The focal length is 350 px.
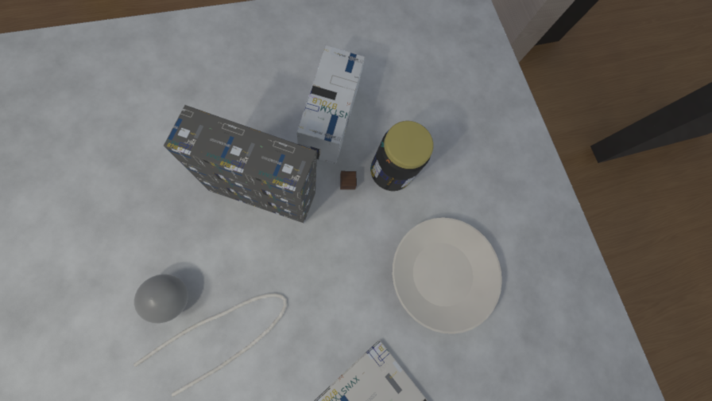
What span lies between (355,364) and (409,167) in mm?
303

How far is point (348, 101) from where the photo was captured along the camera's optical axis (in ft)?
1.804

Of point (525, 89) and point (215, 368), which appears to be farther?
point (525, 89)

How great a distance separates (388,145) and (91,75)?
528 mm

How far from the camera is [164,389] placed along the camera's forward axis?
497mm

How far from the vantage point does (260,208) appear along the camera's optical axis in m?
0.574

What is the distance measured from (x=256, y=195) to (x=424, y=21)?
19.90 inches

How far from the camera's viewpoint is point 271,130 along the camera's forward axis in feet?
2.018

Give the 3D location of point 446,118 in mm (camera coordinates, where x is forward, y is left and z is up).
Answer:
(664, -171, 154)

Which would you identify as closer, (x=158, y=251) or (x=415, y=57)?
(x=158, y=251)

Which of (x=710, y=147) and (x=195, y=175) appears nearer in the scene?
(x=195, y=175)

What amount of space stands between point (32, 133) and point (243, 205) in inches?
13.99

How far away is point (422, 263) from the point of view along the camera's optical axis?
58.4 cm

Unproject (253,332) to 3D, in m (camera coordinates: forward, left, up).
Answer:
(0.530, 0.154, -0.200)

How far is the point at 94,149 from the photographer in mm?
570

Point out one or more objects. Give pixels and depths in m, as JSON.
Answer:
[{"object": "cube", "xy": [348, 180], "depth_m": 0.582}, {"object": "ball", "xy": [160, 298], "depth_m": 0.467}, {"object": "box", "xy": [330, 103], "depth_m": 0.545}, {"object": "jar", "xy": [401, 155], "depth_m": 0.496}]

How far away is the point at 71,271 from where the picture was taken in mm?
521

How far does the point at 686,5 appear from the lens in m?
1.954
